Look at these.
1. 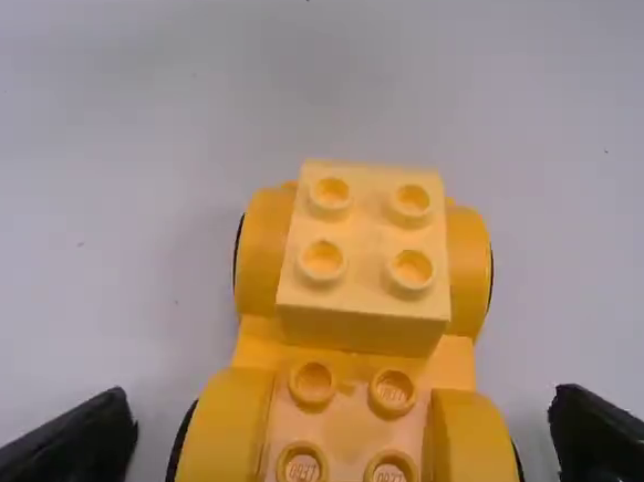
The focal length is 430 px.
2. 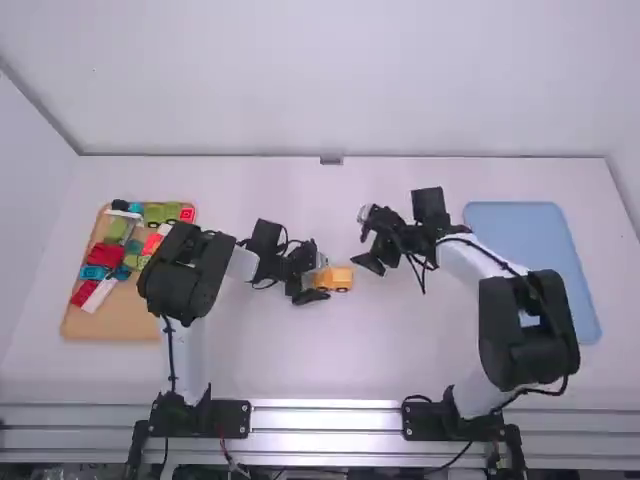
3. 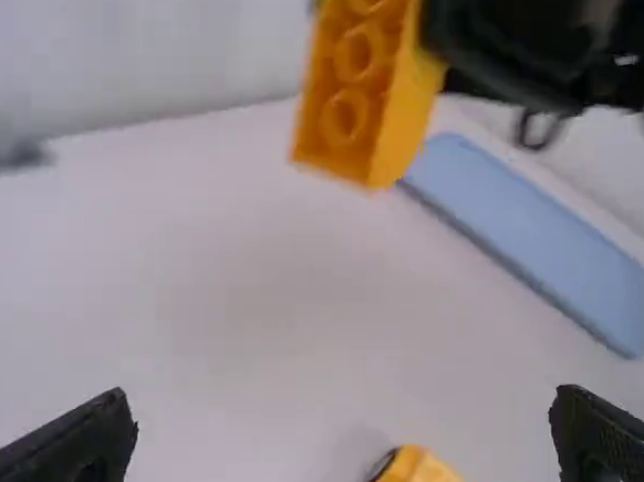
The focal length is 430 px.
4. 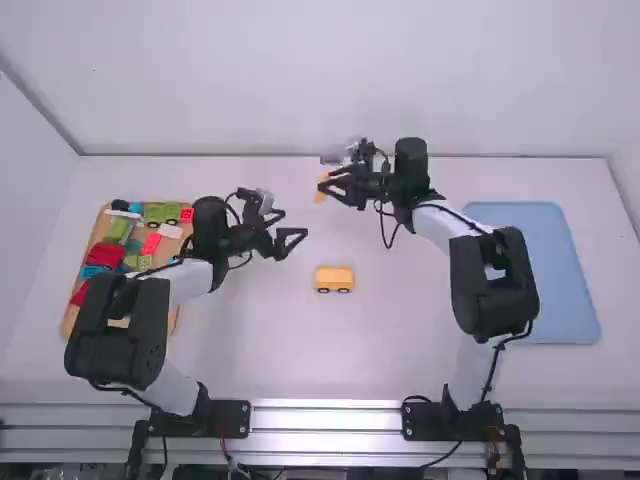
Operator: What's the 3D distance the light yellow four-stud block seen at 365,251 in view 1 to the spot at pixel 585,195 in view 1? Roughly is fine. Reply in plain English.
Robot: 10 cm or so.
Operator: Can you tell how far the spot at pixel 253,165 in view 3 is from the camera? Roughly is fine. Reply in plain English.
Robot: Somewhere near 46 cm.
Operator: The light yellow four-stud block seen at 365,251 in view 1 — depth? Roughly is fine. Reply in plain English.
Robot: Around 9 cm.
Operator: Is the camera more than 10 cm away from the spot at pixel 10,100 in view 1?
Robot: yep
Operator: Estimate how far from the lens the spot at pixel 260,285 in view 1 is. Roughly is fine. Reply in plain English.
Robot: It's roughly 10 cm from the lens.
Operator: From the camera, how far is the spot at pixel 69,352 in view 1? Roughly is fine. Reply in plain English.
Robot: Depth: 11 cm.
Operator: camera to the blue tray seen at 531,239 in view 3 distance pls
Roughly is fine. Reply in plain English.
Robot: Looks like 58 cm.
